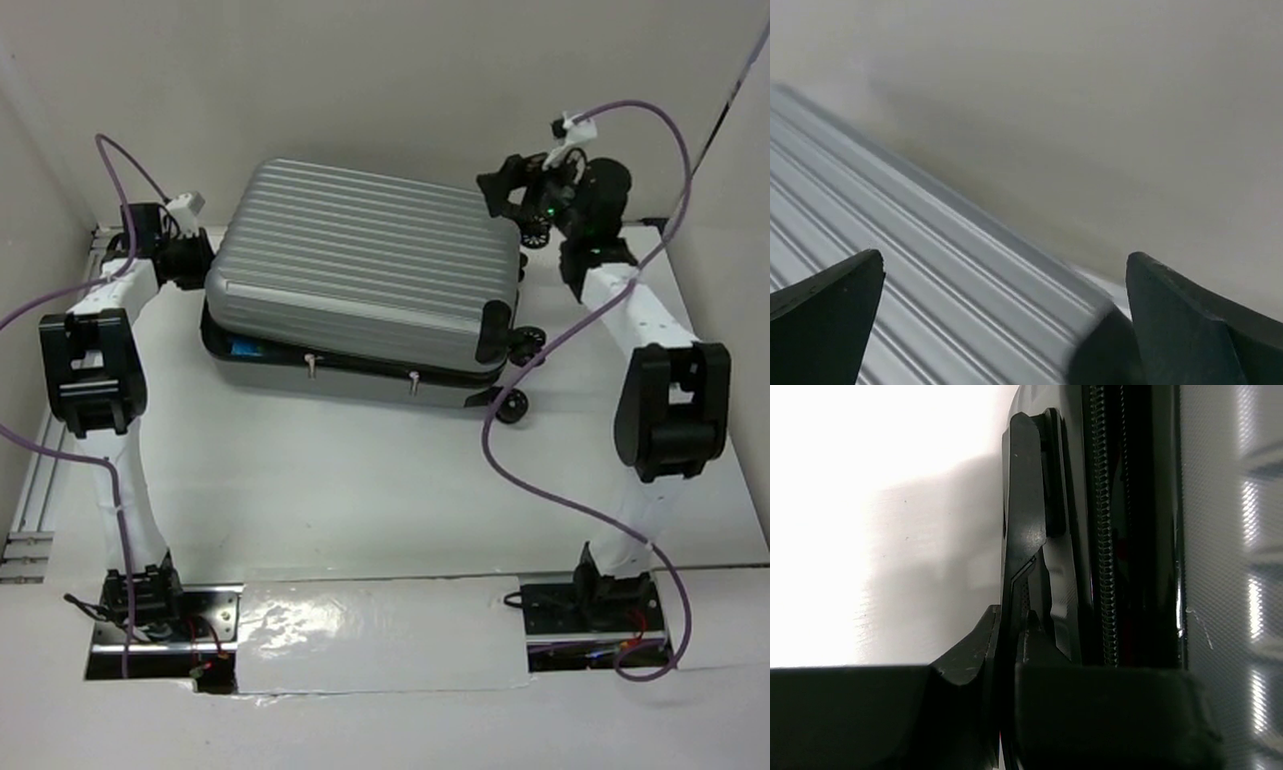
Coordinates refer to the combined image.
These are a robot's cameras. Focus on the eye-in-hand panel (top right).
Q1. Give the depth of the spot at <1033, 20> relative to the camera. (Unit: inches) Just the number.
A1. 12

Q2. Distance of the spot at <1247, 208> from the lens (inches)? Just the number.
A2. 13

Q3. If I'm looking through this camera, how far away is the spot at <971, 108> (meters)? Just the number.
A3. 0.42

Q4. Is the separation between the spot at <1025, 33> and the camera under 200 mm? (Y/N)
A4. N

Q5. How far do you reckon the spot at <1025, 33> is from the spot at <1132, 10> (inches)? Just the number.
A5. 3

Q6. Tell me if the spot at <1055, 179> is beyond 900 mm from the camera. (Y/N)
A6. N

